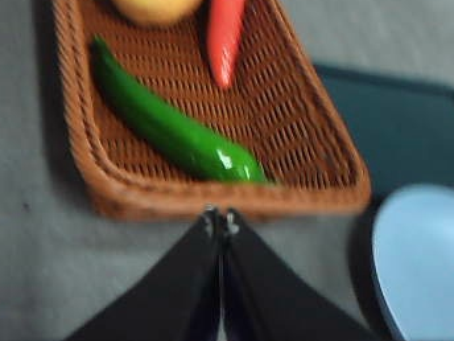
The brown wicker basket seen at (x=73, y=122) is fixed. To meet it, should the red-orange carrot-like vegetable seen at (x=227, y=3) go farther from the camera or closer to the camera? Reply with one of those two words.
closer
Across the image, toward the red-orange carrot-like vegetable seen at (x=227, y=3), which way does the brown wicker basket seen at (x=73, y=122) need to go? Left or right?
right
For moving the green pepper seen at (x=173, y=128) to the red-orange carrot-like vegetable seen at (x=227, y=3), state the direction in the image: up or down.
up
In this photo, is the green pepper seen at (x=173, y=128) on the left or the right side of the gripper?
left
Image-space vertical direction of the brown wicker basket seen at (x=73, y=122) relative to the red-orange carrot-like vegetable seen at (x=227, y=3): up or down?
down
